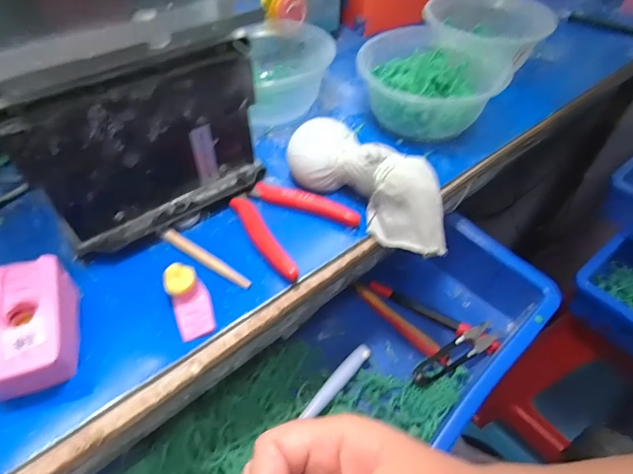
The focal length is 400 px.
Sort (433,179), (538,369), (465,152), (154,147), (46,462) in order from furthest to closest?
(538,369)
(465,152)
(433,179)
(154,147)
(46,462)

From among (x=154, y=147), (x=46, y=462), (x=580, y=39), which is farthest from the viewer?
(x=580, y=39)

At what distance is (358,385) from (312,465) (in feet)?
0.674

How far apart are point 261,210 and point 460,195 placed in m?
0.195

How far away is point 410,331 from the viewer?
0.401 m

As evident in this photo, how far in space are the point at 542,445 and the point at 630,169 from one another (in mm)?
553

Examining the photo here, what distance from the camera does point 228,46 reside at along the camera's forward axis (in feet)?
0.906

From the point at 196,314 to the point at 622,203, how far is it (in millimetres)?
608

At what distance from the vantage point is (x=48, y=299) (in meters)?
0.233

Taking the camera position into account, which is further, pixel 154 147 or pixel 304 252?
pixel 304 252

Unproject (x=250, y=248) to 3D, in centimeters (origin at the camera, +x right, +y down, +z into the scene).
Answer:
(-5.0, 0.9, 30.1)

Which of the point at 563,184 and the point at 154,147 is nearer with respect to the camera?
the point at 154,147

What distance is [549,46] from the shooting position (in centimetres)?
53.5

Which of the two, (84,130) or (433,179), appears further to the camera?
(433,179)

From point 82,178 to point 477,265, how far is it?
360 mm

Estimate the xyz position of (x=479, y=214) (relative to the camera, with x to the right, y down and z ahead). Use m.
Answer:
(0.403, -0.056, 0.988)

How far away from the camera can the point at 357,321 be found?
16.04 inches

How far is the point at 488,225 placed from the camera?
1009mm

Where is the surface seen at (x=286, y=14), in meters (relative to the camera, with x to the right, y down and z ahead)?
(-0.032, -0.240, 0.430)

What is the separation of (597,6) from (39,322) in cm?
79.5

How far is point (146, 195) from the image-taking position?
0.970 feet

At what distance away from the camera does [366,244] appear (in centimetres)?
30.7

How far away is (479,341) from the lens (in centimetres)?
39.3
